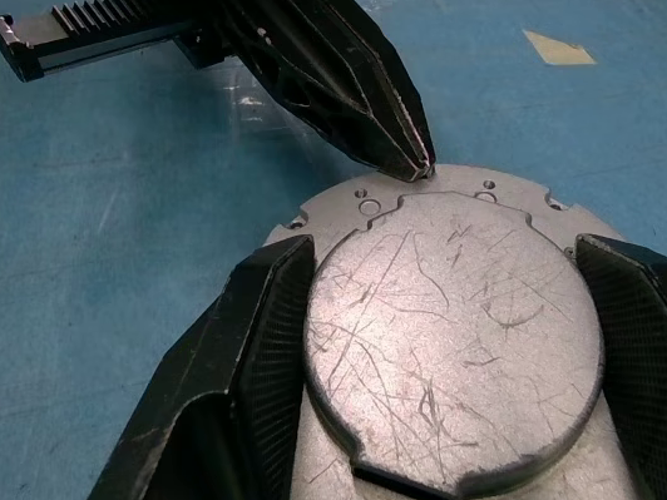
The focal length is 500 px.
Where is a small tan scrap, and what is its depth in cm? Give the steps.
Location: (556, 48)
Edge pixels: (532, 44), (593, 64)
Apparent size = √((593 - 532)² + (64 - 44)²) = 64 px
Actual size ≈ 3.0 cm
Depth = focal length · actual size / apparent size = 500 · 3.0 / 64 = 23.4 cm
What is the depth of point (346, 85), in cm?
11.6
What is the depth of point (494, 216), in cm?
10.3
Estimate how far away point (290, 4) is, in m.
0.119
